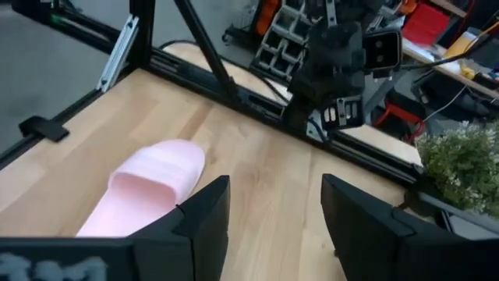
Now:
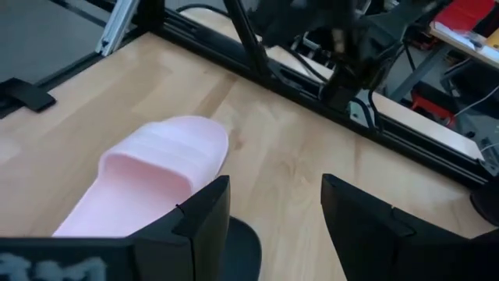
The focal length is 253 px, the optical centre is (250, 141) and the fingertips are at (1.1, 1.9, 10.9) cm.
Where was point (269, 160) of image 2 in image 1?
[238, 171]
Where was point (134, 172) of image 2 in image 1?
[134, 186]
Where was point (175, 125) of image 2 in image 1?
[164, 147]
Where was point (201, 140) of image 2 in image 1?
[183, 159]
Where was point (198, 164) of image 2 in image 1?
[181, 177]
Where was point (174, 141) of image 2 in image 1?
[163, 160]
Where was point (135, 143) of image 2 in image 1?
[134, 163]
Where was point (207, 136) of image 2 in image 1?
[188, 155]
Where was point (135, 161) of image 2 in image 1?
[135, 177]
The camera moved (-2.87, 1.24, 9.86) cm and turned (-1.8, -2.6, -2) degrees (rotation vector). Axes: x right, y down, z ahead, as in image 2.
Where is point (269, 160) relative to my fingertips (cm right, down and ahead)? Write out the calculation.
Same point in image 1: (238, 171)
Lens distortion: small
With the camera's turn undone = (238, 171) rotated by (1.8, 2.6, 2) degrees = (249, 163)
Shift in x = 249 − 269 = -20 px
Pixels from centre = 249 − 250 = -1 px
Depth = (focal length × move right − pixels from centre × move ahead) / shift = (253 × (-2.87) − (-1) × 9.86) / (-20) = (-726.11 − (-9.86)) / (-20) = -716.25 / (-20) = 35.8 cm
Right of the camera = (x − centre x) × depth / focal length = (269 − 250) × 35.8 / 253 = 2.7 cm
Down from the camera = (y − centre y) × depth / focal length = (160 − 141) × 35.8 / 253 = 2.7 cm
From the fingertips = (right, down, depth) − fingertips = (2.7, 2.7, 35.8) − (1.1, 1.9, 10.9) = (1.6, 0.8, 24.9) cm
Between the fingers? no
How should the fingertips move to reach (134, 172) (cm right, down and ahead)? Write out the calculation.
Same point in image 1: (134, 186)
Lens distortion: small
With the camera's turn undone = (134, 186) rotated by (1.8, 2.6, 2) degrees = (147, 173)
Shift in x = 147 − 134 = 13 px
Pixels from centre = 147 − 250 = -103 px
Depth = (focal length × move right − pixels from centre × move ahead) / shift = (253 × (-2.87) − (-103) × 9.86) / 13 = (-726.11 − (-1015.58)) / 13 = 289.47 / 13 = 22.3 cm
Right of the camera = (x − centre x) × depth / focal length = (134 − 250) × 22.3 / 253 = -10.2 cm
Down from the camera = (y − centre y) × depth / focal length = (172 − 141) × 22.3 / 253 = 2.7 cm
From the fingertips = (right, down, depth) − fingertips = (-10.2, 2.7, 22.3) − (1.1, 1.9, 10.9) = (-11.3, 0.8, 11.4) cm
Between the fingers? no
